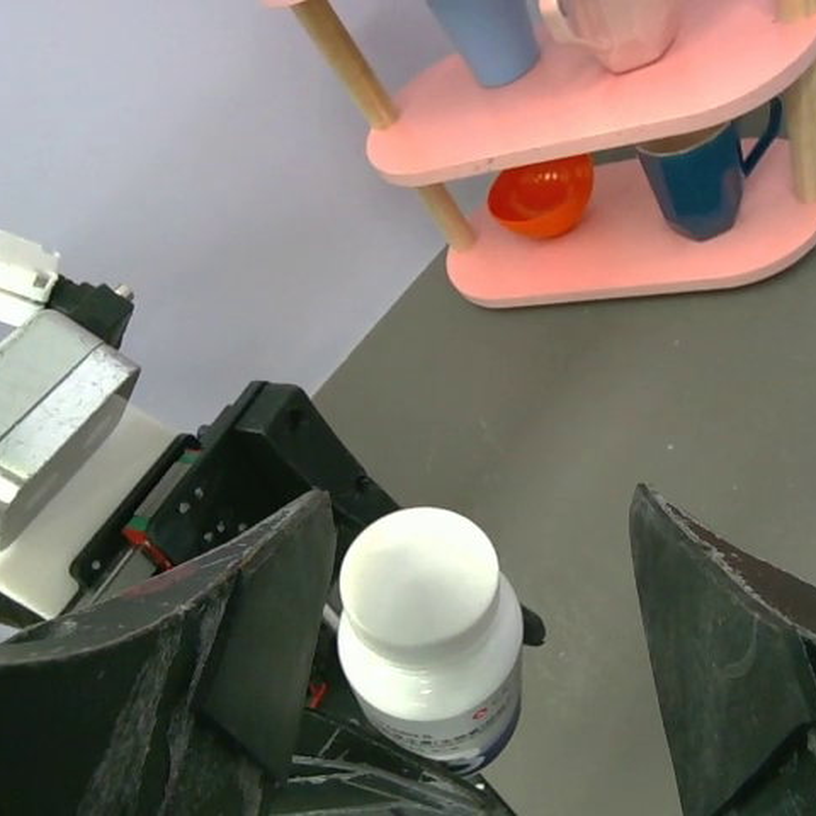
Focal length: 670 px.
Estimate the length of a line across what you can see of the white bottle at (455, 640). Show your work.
True span ≈ 4.9 cm
Edges: (339, 640), (521, 640)
Apparent span = 521 - 339 = 182 px
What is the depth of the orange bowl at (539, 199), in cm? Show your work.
True span ≈ 10.3 cm
Edges: (490, 211), (590, 191)
Apparent span = √((590 - 490)² + (211 - 191)²) = 102 px
Distance from the camera = focal length × true span / apparent span = 670 × 10.3 / 102 = 67.7 cm
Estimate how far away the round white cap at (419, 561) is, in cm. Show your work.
True span ≈ 3.7 cm
Edges: (419, 509), (419, 657)
Apparent span = 657 - 509 = 148 px
Distance from the camera = focal length × true span / apparent span = 670 × 3.7 / 148 = 16.8 cm
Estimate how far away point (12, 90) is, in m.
0.529
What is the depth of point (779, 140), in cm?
62.8
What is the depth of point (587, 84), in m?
0.528
